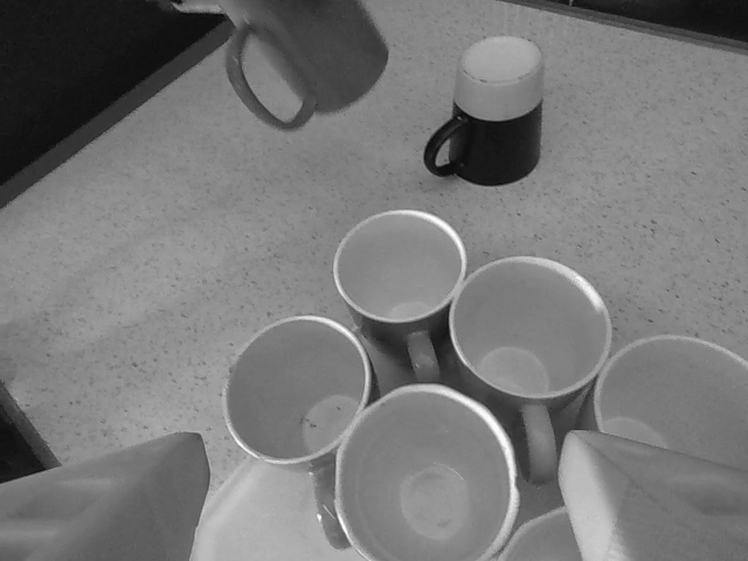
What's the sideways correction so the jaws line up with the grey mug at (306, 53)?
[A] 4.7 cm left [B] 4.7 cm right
A
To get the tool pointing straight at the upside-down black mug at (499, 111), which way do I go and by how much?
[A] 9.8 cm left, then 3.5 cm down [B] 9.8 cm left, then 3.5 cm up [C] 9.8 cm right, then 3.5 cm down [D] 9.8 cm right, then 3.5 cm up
D
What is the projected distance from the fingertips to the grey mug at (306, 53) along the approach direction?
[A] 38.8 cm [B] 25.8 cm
B
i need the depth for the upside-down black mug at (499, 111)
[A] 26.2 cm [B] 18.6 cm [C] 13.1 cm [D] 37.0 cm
D
